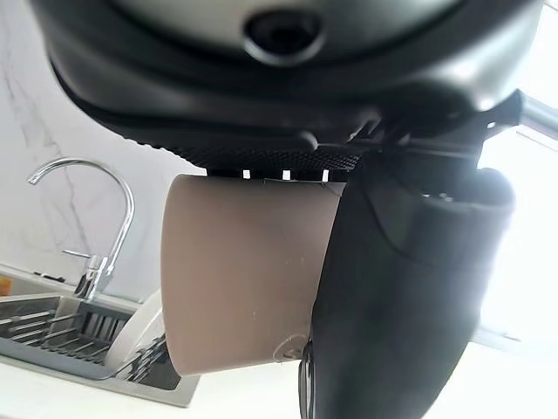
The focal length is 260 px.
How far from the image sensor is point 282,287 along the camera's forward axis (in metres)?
0.10

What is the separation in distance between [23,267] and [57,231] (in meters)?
0.12

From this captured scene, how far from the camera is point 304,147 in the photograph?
0.212 feet

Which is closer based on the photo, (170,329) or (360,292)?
(360,292)

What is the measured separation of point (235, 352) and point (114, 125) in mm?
82

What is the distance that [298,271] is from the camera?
0.10m

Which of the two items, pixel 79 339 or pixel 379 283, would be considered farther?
pixel 79 339

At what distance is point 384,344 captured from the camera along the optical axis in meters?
0.06

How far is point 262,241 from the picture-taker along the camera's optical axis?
0.10m

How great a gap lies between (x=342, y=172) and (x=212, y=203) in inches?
2.04

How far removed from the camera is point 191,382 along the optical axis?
352mm

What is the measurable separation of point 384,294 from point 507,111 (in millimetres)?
47

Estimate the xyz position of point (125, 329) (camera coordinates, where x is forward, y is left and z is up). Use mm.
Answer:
(391, 246, -163)

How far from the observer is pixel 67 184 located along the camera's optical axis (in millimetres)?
725

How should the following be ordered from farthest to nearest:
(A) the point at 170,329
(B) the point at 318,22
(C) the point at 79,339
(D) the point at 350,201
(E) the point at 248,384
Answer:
(C) the point at 79,339, (E) the point at 248,384, (A) the point at 170,329, (D) the point at 350,201, (B) the point at 318,22

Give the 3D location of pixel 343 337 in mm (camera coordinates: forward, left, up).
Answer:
(72, -14, -32)

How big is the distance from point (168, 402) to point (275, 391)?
0.550ft

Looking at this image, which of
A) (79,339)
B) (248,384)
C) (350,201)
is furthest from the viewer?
(79,339)

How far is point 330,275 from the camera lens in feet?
0.25

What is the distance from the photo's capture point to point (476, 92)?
0.161ft

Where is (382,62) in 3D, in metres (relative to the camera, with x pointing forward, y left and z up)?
(0.046, -0.016, 0.028)

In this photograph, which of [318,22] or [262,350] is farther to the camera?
[262,350]

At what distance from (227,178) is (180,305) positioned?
0.164 feet
